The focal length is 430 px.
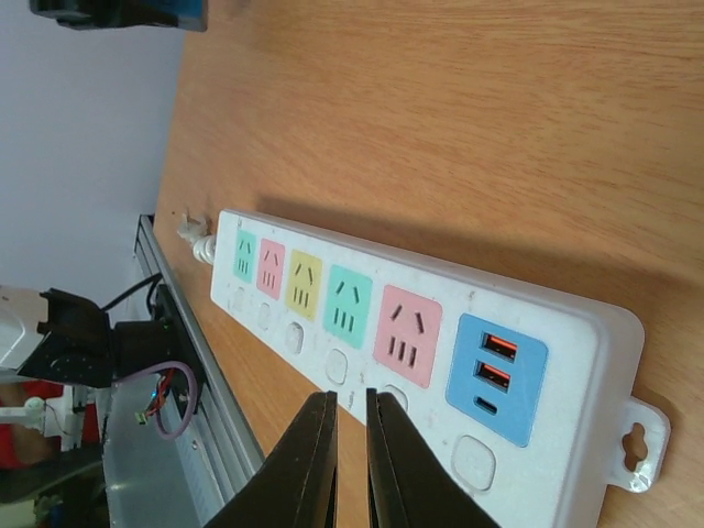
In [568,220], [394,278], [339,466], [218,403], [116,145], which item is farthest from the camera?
[116,145]

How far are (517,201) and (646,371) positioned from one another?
0.240 ft

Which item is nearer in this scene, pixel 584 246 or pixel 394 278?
pixel 584 246

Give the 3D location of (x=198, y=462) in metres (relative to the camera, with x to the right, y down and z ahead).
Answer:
(-0.154, 0.206, 0.439)

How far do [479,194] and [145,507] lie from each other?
672 mm

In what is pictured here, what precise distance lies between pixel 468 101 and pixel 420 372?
11.9cm

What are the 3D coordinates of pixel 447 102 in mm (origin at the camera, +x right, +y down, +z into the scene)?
(46, -74, 202)

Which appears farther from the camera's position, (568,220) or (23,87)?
(23,87)

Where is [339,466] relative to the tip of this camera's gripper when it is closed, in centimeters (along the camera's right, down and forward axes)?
(-0.6, 8.9, 16.0)

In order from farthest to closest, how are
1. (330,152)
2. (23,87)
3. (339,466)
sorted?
(23,87) → (330,152) → (339,466)

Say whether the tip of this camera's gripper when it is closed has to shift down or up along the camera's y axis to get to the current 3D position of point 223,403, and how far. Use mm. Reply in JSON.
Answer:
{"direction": "down", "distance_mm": 98}

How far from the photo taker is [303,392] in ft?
0.959

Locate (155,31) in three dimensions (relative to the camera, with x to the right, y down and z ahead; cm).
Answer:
(-28.0, -33.3, 62.2)

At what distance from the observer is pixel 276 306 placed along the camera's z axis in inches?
10.40

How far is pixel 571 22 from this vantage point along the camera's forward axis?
155 millimetres

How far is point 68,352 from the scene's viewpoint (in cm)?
41.9

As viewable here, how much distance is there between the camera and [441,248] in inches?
7.87

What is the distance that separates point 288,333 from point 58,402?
140.4cm

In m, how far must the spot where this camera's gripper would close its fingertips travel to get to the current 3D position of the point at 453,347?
0.069

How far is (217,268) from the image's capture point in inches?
13.73

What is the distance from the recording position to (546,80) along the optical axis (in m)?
0.162

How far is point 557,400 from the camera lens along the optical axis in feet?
0.402

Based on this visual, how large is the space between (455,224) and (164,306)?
0.459m

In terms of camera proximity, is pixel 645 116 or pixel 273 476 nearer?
pixel 273 476

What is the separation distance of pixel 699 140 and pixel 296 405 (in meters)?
0.260

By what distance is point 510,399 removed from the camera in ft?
0.440

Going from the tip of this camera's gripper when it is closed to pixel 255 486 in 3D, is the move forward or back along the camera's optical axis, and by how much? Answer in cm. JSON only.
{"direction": "back", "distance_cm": 3.9}
